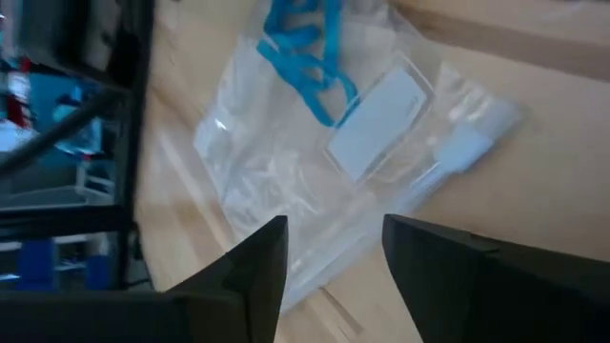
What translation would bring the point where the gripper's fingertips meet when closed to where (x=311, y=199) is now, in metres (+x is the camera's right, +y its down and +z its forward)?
(-0.008, -0.006, 0.036)

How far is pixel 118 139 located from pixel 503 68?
19.67 inches

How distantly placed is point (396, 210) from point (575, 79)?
2.39 inches

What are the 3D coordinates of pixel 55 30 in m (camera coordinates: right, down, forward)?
(-0.109, -0.062, 0.133)

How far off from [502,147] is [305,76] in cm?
9.1

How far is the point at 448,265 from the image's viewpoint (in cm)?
6.8

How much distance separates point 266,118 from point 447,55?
10.3cm

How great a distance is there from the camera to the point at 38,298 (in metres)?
0.037

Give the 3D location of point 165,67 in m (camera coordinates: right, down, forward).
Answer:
(-0.146, -0.110, 0.318)

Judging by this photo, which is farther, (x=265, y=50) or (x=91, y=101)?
(x=91, y=101)

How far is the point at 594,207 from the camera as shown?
0.228 ft

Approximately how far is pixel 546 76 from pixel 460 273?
0.176ft

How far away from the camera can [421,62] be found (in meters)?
0.101

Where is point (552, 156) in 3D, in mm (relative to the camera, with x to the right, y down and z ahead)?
(60, -4, 75)

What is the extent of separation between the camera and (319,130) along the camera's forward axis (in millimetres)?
140

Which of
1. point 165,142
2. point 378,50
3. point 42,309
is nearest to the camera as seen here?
point 42,309

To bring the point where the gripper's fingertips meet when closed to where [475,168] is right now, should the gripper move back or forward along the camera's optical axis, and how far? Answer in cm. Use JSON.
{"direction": "back", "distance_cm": 2.0}

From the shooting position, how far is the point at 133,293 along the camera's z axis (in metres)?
0.040

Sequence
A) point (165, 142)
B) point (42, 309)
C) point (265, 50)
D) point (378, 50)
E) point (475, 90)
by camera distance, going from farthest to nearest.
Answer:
point (165, 142)
point (265, 50)
point (378, 50)
point (475, 90)
point (42, 309)

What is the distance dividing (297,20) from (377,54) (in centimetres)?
5.8

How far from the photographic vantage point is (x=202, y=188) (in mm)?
248

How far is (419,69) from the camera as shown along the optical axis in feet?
0.332

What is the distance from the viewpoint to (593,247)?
0.229ft

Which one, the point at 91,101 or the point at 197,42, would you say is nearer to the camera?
the point at 197,42

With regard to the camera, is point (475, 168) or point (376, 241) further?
point (376, 241)

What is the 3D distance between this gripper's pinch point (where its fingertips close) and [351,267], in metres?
0.028

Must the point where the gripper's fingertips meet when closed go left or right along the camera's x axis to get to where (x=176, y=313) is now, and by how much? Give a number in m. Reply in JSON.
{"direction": "left", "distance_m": 0.027}
